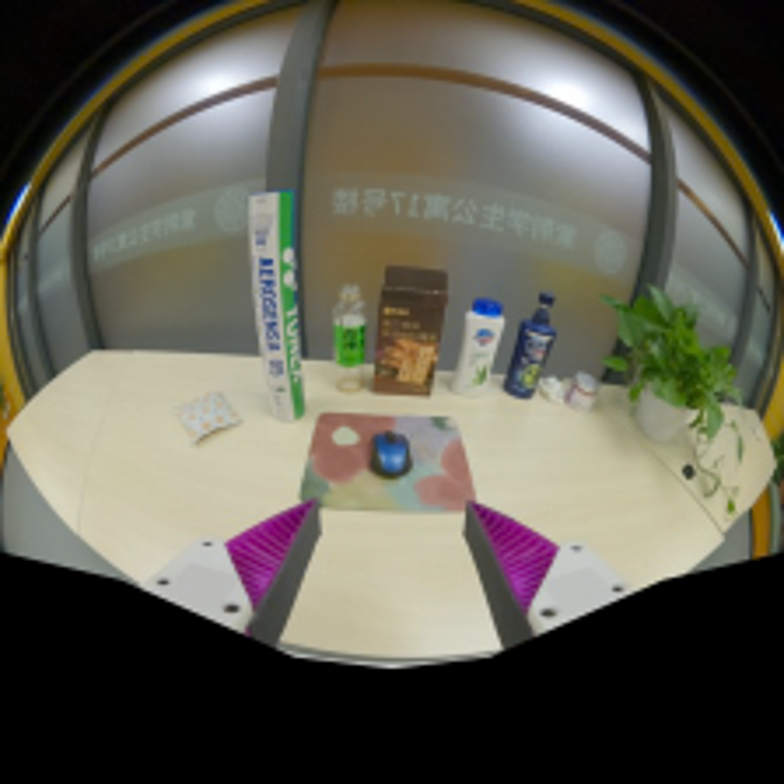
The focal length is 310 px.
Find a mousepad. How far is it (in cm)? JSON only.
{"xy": [337, 474], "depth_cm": 44.5}
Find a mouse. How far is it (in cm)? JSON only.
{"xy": [390, 453], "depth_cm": 44.1}
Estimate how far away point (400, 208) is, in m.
0.601
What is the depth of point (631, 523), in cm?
36.5
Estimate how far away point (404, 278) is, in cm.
49.2
